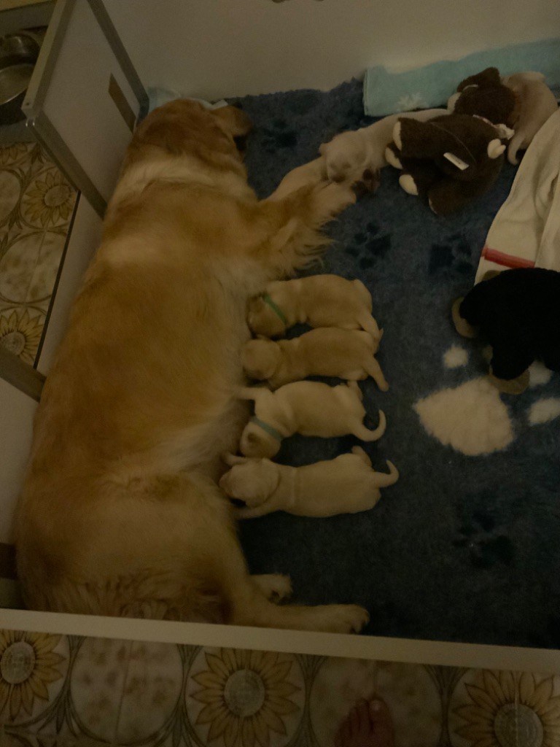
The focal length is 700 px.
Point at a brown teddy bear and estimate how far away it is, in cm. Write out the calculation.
Position in the image: (456, 146)
Edges: (413, 193), (506, 87)
Apparent span = sqrt((506 - 413)^2 + (193 - 87)^2) = 141 px
Real span: about 24.0 cm
Distance from the camera = focal length * real span / apparent span = 700 * 24.0 / 141 = 119.1 cm
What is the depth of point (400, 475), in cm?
107.8
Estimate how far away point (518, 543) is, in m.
1.012
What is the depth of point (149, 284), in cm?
108.7
